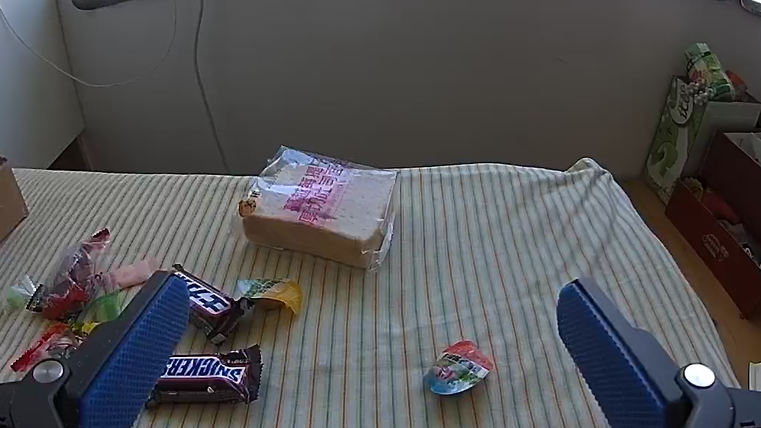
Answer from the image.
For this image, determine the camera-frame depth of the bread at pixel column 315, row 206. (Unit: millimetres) Looks like 325 millimetres.
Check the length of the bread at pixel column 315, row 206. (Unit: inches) 4.3 inches or so.
